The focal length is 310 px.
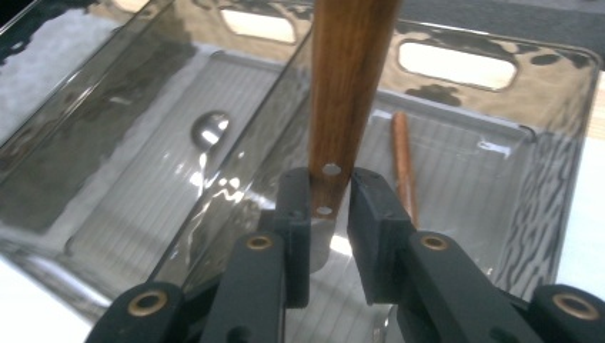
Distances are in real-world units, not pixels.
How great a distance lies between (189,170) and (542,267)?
265 mm

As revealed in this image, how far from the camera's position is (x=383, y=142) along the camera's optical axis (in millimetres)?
270

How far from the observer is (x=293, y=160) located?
0.724 feet

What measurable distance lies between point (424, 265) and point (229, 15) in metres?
0.311

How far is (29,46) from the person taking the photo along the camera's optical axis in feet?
1.146

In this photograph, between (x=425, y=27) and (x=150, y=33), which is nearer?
(x=425, y=27)

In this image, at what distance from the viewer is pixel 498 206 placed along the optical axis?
229 mm

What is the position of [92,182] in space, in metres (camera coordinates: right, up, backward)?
(-0.190, -0.010, -0.279)

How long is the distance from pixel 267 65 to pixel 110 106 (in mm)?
159

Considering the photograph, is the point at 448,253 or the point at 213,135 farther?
the point at 213,135

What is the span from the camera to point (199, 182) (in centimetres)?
28.1

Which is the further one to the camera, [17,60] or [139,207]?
[17,60]

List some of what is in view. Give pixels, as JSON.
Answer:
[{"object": "riveted wooden handle", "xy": [350, 70]}]

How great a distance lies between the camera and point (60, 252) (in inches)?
10.65

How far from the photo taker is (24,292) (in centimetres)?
26.2

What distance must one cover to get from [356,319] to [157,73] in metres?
0.289

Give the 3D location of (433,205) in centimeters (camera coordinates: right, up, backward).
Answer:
(10.1, -2.6, -23.7)

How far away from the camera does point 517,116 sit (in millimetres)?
245
